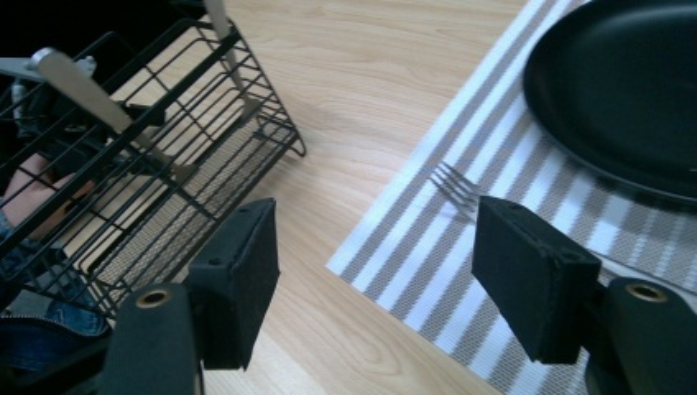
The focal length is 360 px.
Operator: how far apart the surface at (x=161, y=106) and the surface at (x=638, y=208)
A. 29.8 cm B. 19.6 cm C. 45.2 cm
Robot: A. 29.8 cm
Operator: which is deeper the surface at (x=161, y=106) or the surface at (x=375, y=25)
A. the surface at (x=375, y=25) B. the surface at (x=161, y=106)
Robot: A. the surface at (x=375, y=25)
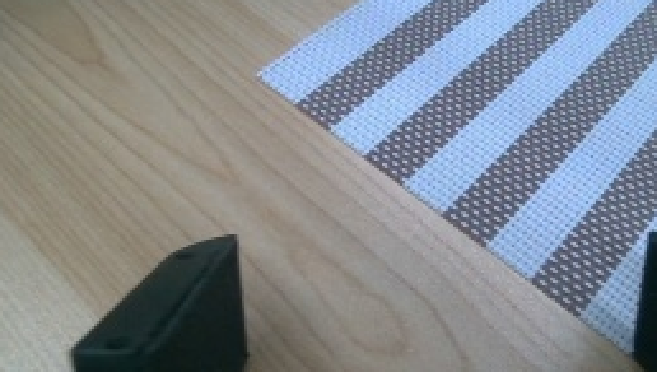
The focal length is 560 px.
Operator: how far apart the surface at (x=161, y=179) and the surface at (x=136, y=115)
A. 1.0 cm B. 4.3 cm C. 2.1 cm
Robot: C. 2.1 cm
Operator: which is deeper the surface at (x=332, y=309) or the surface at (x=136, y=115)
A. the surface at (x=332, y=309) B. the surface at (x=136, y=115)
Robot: B. the surface at (x=136, y=115)
